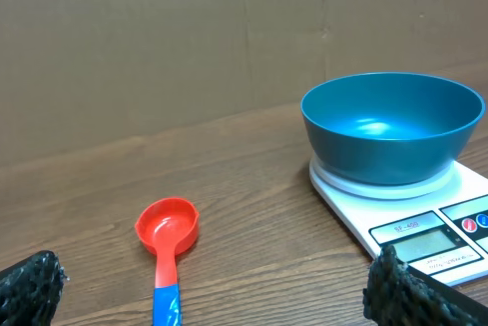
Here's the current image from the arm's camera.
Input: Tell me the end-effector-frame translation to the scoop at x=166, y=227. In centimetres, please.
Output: The TCP reaches the scoop at x=166, y=227 after a tool-frame translation of 5.7 cm to the left, 15.0 cm down and 20.7 cm forward.
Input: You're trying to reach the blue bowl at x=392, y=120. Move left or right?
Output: Right for the blue bowl at x=392, y=120.
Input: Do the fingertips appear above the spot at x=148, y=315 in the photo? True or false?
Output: True.
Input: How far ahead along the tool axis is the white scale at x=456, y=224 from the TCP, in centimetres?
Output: Roughly 15.9 cm ahead of the tips.
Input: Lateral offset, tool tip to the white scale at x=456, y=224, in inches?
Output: Looks like 8.3 in to the right.
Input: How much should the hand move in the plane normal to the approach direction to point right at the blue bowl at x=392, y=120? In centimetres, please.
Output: Shift 21.3 cm to the right and 6.5 cm down.
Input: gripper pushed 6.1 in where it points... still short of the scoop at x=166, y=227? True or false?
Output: True.
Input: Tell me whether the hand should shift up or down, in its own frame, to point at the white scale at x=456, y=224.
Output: Move the gripper down.
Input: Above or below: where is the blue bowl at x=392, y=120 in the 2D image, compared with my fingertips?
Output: The blue bowl at x=392, y=120 appears above the fingertips in the 2D image.
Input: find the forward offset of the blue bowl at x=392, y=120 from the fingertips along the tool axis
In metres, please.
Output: Still 0.306 m.
